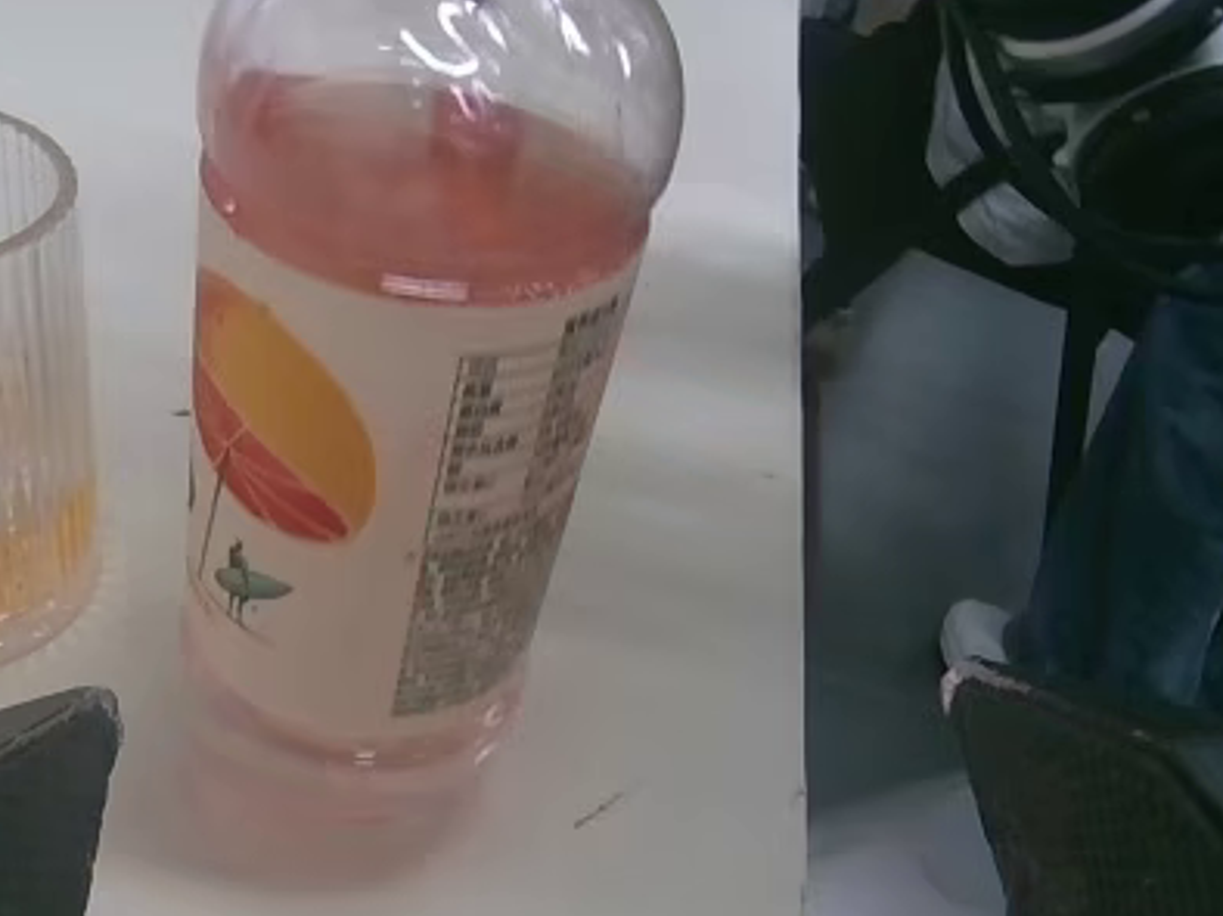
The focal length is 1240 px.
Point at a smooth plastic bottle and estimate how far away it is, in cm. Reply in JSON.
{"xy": [442, 69], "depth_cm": 14.8}
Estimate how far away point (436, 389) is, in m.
0.16
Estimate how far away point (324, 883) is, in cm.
22.9
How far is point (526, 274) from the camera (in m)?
0.15
